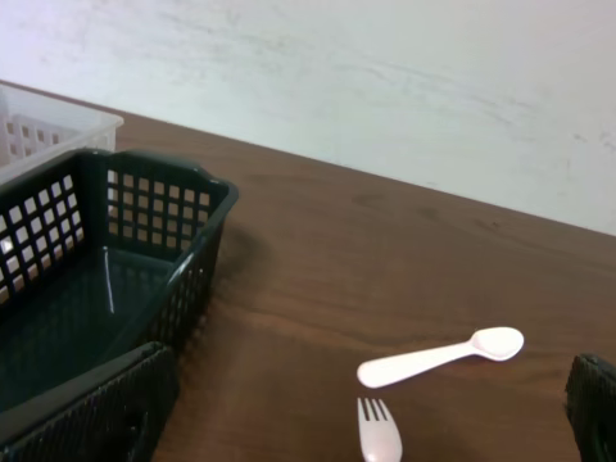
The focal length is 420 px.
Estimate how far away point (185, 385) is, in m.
0.263
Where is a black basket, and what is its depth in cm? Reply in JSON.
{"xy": [91, 238], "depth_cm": 33.2}
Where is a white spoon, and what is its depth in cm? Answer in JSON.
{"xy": [496, 342], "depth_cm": 35.8}
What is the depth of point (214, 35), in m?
0.520
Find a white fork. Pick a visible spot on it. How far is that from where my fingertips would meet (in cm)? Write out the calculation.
Where the fingertips would meet: pixel (367, 382), depth ≈ 9.5 cm
White fork: pixel (385, 438), depth ≈ 25.7 cm
Forward = object depth - fingertip depth = 25.7 - 9.5 = 16.2 cm
Right of the fingertips ≈ 1.1 cm
Down from the fingertips ≈ 9.5 cm
Total distance = √(forward² + right² + down²) = √(16.2² + 1.1² + 9.5²) = 18.8 cm
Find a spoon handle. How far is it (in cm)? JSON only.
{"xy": [385, 371], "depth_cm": 31.0}
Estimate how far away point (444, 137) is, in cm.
57.5
